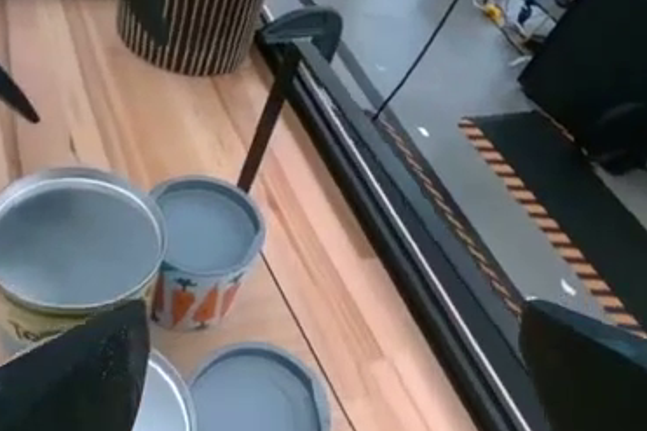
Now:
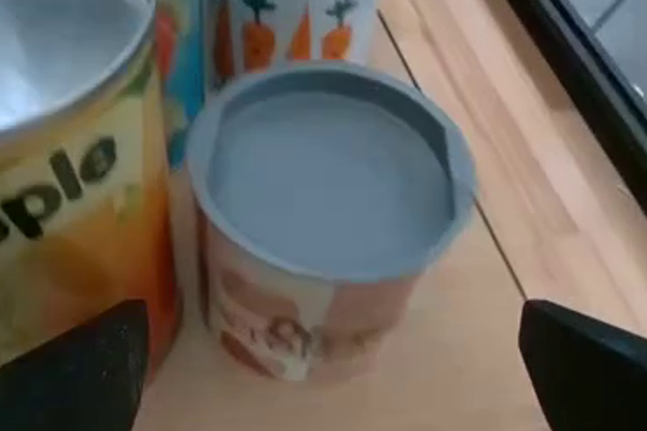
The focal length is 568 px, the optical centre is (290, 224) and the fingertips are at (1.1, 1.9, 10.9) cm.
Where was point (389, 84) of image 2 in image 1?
[271, 349]
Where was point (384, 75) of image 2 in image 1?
[267, 341]
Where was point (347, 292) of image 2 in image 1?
out of view
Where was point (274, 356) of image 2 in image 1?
out of view
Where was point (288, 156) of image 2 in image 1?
[223, 407]
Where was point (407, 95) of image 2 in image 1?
[286, 357]
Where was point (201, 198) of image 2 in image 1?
out of view
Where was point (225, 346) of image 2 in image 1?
out of view
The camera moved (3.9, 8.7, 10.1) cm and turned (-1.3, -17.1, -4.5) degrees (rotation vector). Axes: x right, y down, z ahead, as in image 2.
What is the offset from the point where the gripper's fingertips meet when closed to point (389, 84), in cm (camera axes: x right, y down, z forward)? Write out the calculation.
In image 1: (271, 349)
Lens distortion: small
With the camera's turn undone = (271, 349) rotated by (1.3, 17.1, 4.5) degrees = (434, 344)
Parallax in y = 344 - 84 = 260 px
Pixels from centre = 344 - 224 = 120 px
Depth = (focal length * move down - pixels from centre * move ahead) / parallax = (568 * 8.7 - 120 * 10.1) / 260 = (4941.6 - 1212) / 260 = 3729.6 / 260 = 14.3 cm
Right of the camera = (x - centre x) * depth / focal length = (389 - 290) * 14.3 / 568 = 2.5 cm
Down from the camera = (y - centre y) * depth / focal length = (84 - 224) * 14.3 / 568 = -3.5 cm
Offset = (right, down, depth) - fingertips = (2.5, -3.5, 14.3) - (1.1, 1.9, 10.9) = (1.4, -5.4, 3.4) cm
Would closing now pinch that exact spot? no
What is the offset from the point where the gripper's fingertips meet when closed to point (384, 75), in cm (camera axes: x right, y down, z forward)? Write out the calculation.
In image 1: (267, 341)
Lens distortion: small
With the camera's turn undone = (267, 341) rotated by (1.3, 17.1, 4.5) degrees = (430, 336)
Parallax in y = 336 - 75 = 261 px
Pixels from centre = 336 - 224 = 112 px
Depth = (focal length * move down - pixels from centre * move ahead) / parallax = (568 * 8.7 - 112 * 10.1) / 261 = (4941.6 - 1131.2) / 261 = 3810.4 / 261 = 14.6 cm
Right of the camera = (x - centre x) * depth / focal length = (384 - 290) * 14.6 / 568 = 2.4 cm
Down from the camera = (y - centre y) * depth / focal length = (75 - 224) * 14.6 / 568 = -3.8 cm
Offset = (right, down, depth) - fingertips = (2.4, -3.8, 14.6) - (1.1, 1.9, 10.9) = (1.3, -5.7, 3.7) cm
Would closing now pinch that exact spot? no
